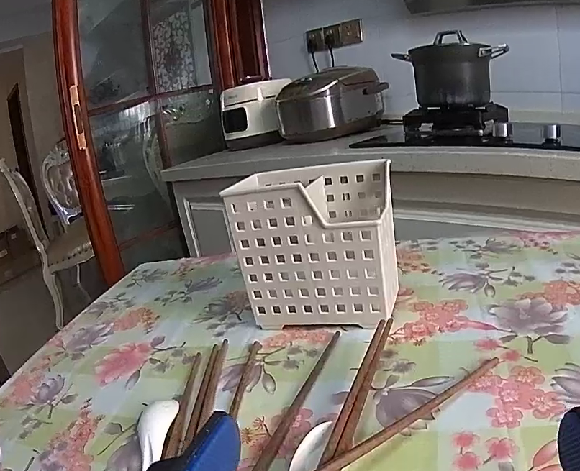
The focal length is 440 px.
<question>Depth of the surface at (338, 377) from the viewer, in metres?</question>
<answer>Looks like 0.352m.</answer>
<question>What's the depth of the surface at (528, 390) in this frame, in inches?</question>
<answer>It's about 11.0in away.</answer>
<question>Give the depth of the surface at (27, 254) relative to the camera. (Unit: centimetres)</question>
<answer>Close to 459.9cm.</answer>
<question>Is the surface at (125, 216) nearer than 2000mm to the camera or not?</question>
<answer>Yep</answer>
